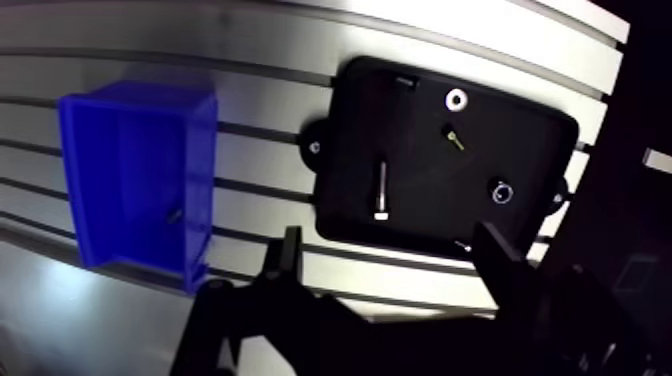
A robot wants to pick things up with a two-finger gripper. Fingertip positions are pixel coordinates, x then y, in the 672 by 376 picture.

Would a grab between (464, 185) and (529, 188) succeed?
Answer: Yes

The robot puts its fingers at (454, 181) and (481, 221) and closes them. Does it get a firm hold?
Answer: No

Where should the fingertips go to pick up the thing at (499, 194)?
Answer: [[481, 204], [514, 173]]

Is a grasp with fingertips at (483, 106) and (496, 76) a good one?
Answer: Yes

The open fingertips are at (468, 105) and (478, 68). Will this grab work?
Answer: Yes

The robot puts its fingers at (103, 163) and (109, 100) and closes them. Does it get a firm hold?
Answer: No

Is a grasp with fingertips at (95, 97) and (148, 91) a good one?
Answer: No

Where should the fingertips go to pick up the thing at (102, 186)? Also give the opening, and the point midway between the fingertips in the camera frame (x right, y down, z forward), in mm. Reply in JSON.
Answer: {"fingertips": [[125, 128], [128, 60]], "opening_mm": 51, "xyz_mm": [-139, -70, 243]}

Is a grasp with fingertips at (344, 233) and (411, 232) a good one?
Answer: No

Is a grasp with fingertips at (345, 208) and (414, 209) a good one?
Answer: Yes

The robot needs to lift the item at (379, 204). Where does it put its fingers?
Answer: [[359, 186], [399, 185]]

